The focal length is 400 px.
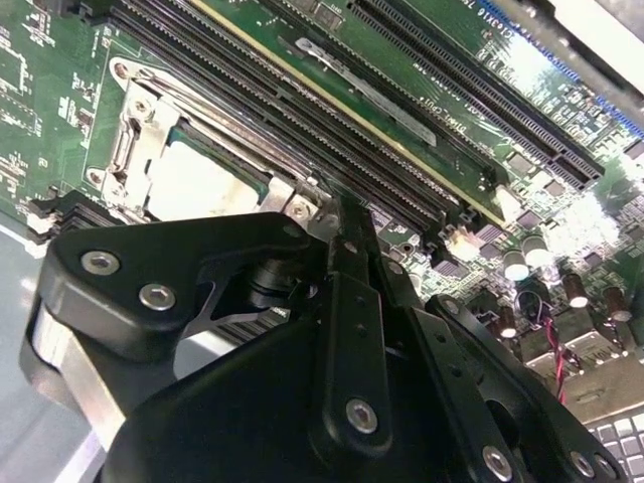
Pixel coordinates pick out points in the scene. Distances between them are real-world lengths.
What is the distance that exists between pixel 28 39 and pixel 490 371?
192mm

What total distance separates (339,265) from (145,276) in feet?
0.166

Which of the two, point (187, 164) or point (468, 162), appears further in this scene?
point (187, 164)

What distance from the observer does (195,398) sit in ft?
0.197

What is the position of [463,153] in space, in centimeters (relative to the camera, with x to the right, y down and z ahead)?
(4.6, -2.8, 12.7)

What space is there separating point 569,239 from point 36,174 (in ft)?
0.766

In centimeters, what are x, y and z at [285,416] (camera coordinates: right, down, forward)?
(-0.6, 2.9, 6.4)

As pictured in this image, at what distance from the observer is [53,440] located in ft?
0.553

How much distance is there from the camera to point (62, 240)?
7.0 cm

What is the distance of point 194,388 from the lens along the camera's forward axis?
0.203 ft

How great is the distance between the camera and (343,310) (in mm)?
85

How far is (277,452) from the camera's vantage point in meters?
0.058

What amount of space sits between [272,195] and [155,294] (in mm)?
90

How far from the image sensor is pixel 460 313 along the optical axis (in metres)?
0.116

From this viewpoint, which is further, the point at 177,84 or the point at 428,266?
the point at 428,266

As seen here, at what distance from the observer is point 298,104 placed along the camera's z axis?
135mm

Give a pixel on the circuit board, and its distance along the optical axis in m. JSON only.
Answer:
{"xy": [564, 191], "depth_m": 0.133}

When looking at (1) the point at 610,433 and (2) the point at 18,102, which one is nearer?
(1) the point at 610,433
